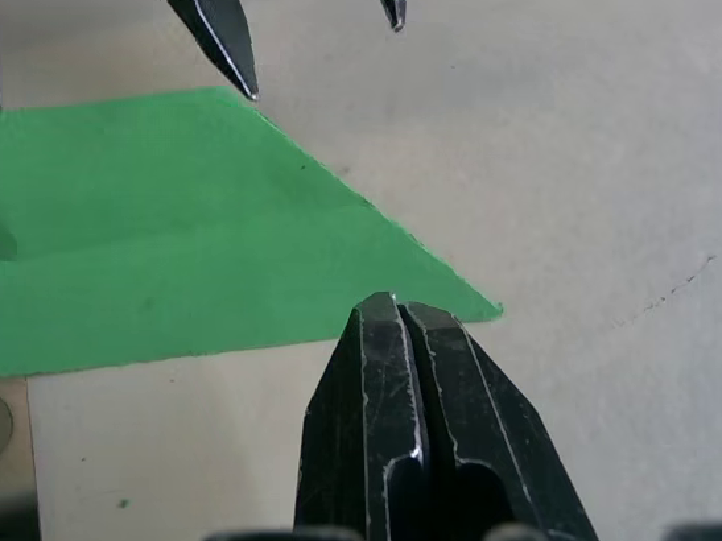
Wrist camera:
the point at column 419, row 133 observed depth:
7.2 inches
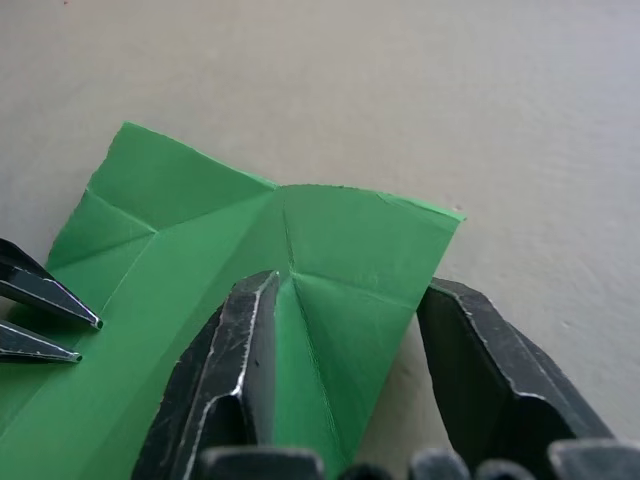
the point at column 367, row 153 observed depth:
5.6 inches
